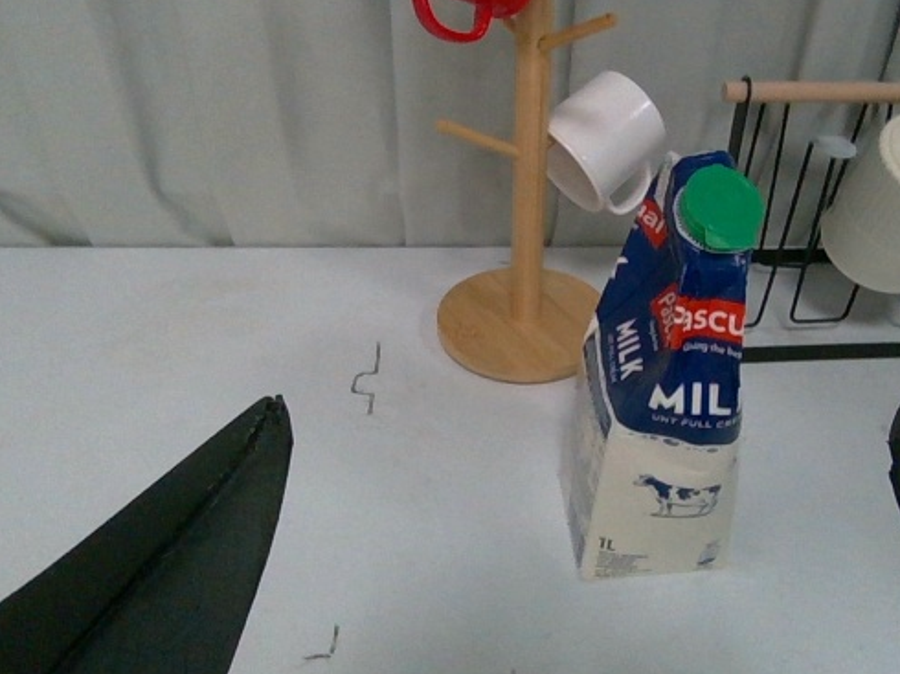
What is the forward (approach-axis) distance from the jaw tips to the cup @ [607, 129]? Round it.

about 0.36 m

Straight-line distance, gripper fingertips to the wooden mug tree? Round it.

about 0.43 m

Say whether the arm needs to shift left or right to align with the cup @ [607, 129].

right

